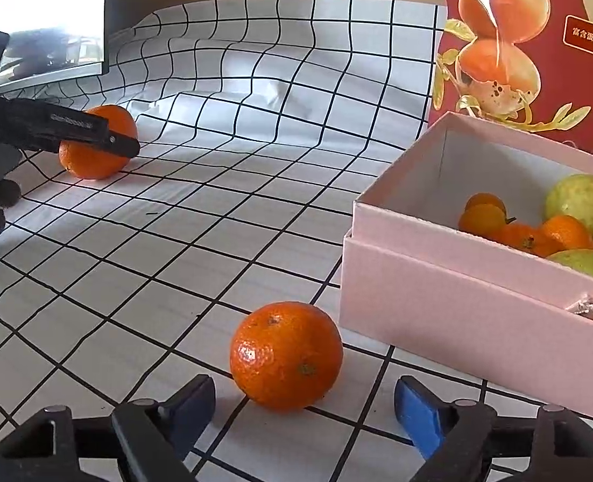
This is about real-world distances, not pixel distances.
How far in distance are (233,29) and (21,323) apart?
0.44 m

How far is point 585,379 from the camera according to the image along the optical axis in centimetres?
13.3

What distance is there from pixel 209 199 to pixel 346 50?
0.26 metres

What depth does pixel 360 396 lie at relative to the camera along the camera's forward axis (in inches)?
6.30

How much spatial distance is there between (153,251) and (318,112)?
240mm

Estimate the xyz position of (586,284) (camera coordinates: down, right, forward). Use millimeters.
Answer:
(13, 107, 120)

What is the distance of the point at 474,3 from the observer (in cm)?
27.9

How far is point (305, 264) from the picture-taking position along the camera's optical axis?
24.0cm

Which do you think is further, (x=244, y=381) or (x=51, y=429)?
(x=244, y=381)

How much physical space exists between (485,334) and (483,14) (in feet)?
0.91

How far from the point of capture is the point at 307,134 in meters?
0.41

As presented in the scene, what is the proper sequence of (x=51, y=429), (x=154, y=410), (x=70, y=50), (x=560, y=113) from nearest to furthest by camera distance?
1. (x=51, y=429)
2. (x=154, y=410)
3. (x=560, y=113)
4. (x=70, y=50)

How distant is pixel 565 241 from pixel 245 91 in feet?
1.18

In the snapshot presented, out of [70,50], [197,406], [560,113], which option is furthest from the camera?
[70,50]

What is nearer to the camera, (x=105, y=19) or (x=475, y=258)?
(x=475, y=258)

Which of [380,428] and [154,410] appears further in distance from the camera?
[380,428]

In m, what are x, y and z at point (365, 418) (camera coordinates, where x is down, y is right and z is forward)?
(0.072, 0.028, 0.151)

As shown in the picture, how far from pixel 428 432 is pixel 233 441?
80mm

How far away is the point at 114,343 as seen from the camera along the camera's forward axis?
186 mm

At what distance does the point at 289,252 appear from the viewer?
251 mm

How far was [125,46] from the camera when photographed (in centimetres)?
50.3

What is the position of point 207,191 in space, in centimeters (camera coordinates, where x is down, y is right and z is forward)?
(-4.2, -7.3, 32.7)

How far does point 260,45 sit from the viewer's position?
0.45 metres
